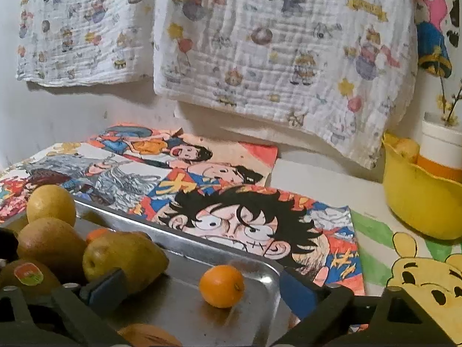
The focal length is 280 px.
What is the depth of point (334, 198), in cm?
39.0
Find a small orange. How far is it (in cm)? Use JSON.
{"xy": [221, 284], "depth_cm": 20.0}
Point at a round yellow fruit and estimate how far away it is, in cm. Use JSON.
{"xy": [49, 201], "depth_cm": 24.7}
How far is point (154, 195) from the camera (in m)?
0.360
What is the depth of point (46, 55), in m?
0.582
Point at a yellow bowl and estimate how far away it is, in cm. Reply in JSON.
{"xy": [440, 208], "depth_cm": 25.9}
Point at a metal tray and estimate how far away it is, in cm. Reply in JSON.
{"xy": [173, 304], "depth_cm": 21.2}
